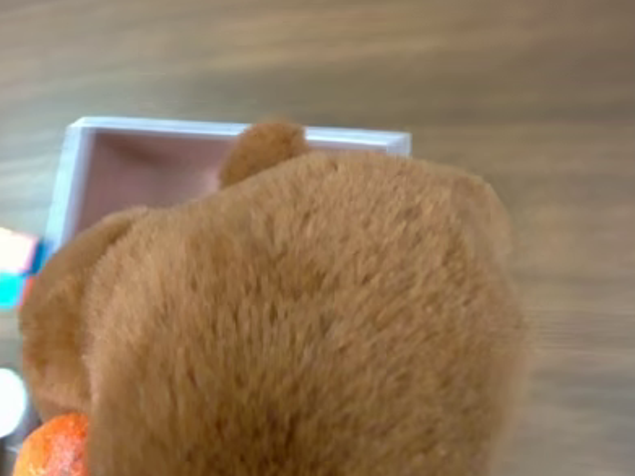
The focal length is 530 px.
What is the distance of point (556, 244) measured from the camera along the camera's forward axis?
13.00 inches

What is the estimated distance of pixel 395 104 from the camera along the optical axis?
14.23 inches

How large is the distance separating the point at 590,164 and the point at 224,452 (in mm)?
328

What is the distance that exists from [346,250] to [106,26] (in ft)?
1.372

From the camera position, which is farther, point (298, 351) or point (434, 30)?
point (434, 30)

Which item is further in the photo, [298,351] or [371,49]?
[371,49]

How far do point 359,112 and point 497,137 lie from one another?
9.1 cm

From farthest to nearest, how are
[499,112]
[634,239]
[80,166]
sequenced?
[499,112]
[634,239]
[80,166]

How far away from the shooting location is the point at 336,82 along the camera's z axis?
371 mm

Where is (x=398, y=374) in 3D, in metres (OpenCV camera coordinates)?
(0.011, 0.018, 0.071)

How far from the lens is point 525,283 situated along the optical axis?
1.084 feet

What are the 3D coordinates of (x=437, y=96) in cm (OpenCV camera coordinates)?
(7.9, -9.4, 35.7)

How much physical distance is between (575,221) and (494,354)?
0.288 metres

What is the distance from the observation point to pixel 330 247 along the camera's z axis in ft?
0.259

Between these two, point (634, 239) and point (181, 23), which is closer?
point (634, 239)

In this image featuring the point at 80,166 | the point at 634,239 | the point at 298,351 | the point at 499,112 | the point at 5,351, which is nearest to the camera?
the point at 298,351

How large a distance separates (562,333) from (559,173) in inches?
3.85

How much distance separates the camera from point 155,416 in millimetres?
69

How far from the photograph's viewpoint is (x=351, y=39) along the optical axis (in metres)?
0.374

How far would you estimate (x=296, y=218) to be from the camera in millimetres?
81

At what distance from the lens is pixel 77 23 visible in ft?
1.381

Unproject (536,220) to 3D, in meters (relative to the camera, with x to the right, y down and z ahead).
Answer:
(0.134, -0.011, 0.334)

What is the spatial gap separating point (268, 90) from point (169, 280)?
325 mm
